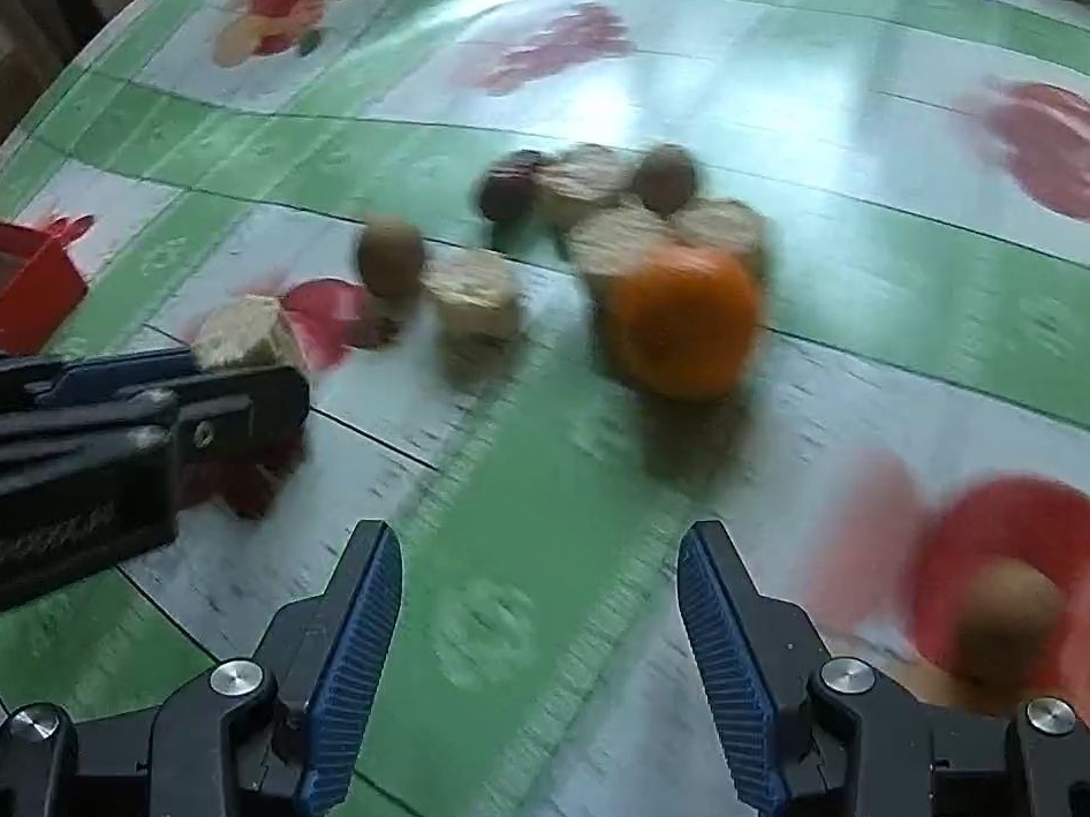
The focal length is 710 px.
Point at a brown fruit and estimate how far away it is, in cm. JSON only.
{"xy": [391, 252], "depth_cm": 19.8}
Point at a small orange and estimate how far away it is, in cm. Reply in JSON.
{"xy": [684, 315], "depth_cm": 15.0}
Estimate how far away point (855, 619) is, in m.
0.123
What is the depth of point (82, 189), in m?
0.332
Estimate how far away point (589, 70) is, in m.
0.274
